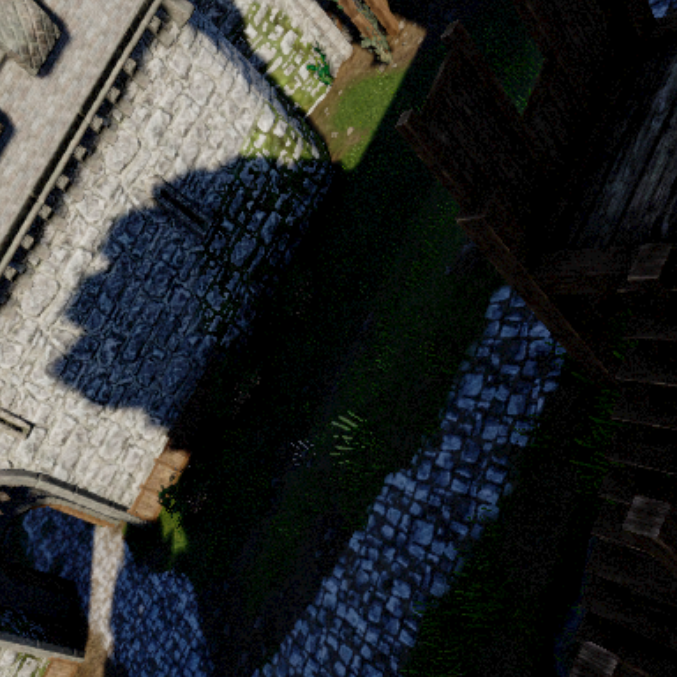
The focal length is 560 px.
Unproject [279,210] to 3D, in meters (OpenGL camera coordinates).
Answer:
(-2.25, 4.42, -20.87)

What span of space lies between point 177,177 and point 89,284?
4522 millimetres

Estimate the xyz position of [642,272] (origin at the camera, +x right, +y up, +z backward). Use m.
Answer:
(2.56, 0.51, -5.46)

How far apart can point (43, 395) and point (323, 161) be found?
13.2 m

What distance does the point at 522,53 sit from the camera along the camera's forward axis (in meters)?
17.6

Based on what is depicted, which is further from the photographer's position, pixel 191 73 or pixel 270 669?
pixel 191 73

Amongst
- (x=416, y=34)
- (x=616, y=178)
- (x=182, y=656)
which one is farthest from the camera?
(x=416, y=34)

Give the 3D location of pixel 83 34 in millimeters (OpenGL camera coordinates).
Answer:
(-7059, 8213, -15799)

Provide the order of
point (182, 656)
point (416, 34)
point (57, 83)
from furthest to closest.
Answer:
point (416, 34) > point (57, 83) > point (182, 656)

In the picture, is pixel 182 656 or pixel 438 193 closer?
pixel 182 656

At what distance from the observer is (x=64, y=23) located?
15461 mm

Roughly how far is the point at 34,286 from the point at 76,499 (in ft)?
21.8

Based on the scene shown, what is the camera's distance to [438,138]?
18.5ft

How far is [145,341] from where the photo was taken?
58.4 ft

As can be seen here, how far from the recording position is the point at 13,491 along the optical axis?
57.2 feet

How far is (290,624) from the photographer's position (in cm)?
1171

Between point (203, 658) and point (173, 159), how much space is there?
1480 cm

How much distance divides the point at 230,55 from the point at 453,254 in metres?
12.1

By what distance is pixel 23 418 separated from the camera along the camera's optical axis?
15.4 meters

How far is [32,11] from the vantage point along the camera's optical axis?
14.5 m

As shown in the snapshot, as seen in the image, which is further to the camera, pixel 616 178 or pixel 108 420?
pixel 108 420

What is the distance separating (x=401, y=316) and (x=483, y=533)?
569cm

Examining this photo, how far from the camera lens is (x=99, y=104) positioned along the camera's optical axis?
1620 cm
